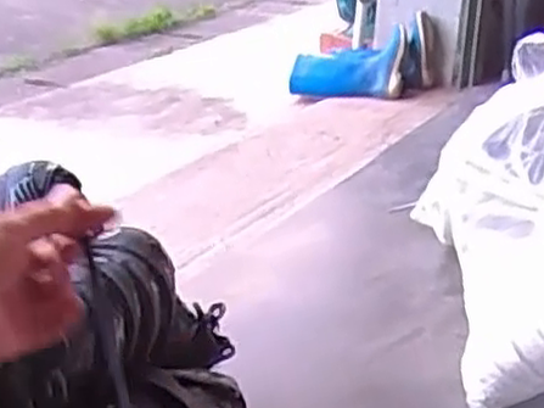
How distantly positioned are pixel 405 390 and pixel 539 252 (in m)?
0.281

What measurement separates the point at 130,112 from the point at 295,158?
1.951ft

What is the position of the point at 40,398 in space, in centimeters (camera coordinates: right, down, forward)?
(-22.0, 18.5, 83.0)

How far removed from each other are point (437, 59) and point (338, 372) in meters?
1.439

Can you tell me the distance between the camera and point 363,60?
8.077 ft

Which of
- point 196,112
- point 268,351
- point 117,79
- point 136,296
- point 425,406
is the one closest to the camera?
point 136,296

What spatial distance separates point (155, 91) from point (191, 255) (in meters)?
0.984

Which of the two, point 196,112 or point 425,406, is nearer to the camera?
point 425,406

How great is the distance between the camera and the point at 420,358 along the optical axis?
135.2cm

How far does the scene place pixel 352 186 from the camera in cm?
195.6

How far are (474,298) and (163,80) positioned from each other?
1.432m

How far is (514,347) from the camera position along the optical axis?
47.65 inches

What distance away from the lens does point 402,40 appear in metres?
2.470

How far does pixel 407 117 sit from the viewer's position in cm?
230.1

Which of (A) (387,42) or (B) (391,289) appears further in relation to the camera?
(A) (387,42)

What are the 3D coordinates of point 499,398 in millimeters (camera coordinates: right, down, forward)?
(321, 274, 1208)

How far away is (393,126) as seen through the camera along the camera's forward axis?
2226mm

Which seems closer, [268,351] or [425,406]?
[425,406]

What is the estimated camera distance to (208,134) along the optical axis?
2.258 metres

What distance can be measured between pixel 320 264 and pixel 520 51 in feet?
1.757

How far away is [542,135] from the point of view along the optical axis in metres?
1.316

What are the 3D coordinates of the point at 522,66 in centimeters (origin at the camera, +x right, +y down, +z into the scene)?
(39.6, -21.7, 136.8)

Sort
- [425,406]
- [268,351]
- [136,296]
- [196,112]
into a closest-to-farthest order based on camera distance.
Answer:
[136,296], [425,406], [268,351], [196,112]
